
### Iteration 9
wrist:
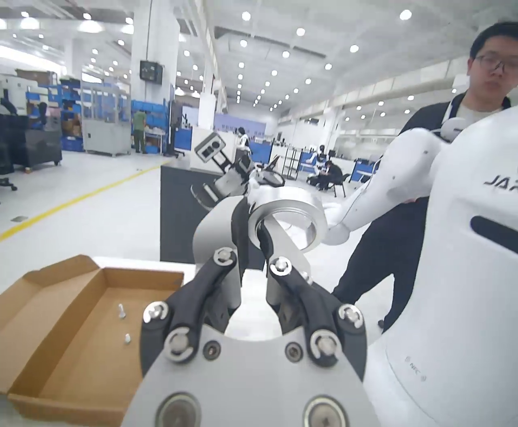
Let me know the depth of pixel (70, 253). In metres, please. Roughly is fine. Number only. 1.6

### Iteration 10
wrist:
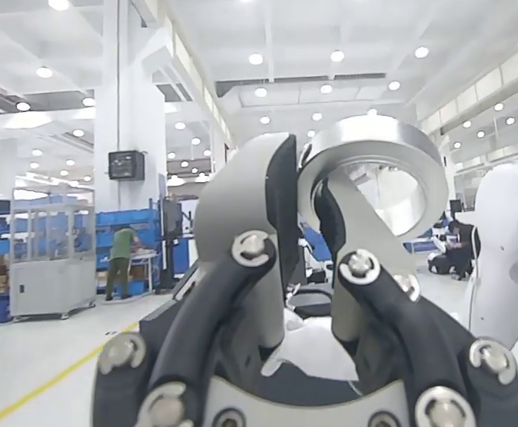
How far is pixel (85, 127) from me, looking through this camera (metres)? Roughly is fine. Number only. 7.9
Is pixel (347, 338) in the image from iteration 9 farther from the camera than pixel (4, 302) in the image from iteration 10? no
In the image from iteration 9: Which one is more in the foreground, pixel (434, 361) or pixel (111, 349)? pixel (434, 361)
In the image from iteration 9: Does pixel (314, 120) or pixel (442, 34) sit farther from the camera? pixel (314, 120)
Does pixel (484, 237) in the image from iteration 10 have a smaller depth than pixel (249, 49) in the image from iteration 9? yes
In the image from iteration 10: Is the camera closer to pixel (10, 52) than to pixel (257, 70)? yes
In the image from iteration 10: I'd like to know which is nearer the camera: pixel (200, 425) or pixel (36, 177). pixel (200, 425)
